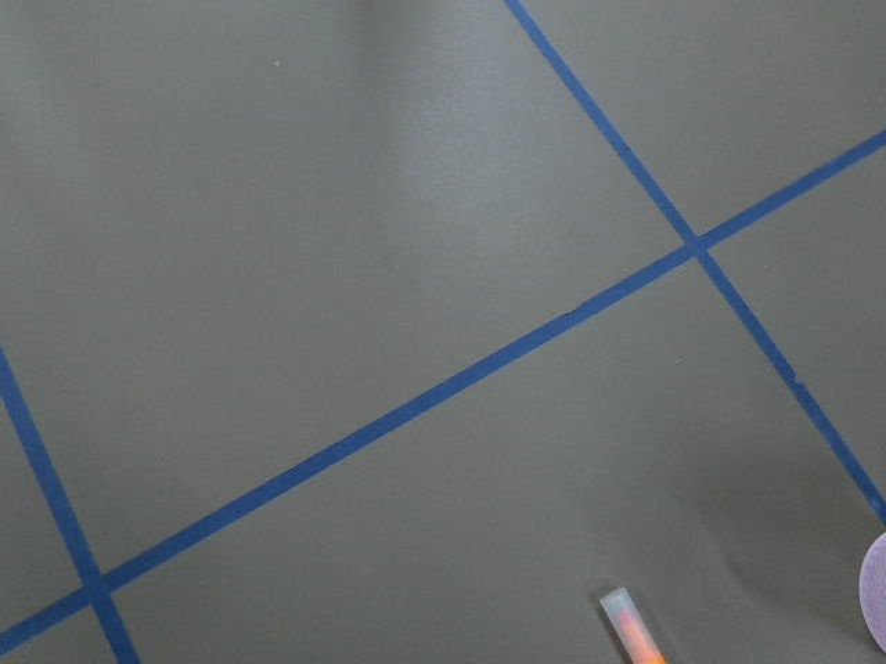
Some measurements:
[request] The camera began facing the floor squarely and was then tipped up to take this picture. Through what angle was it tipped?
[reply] 17°
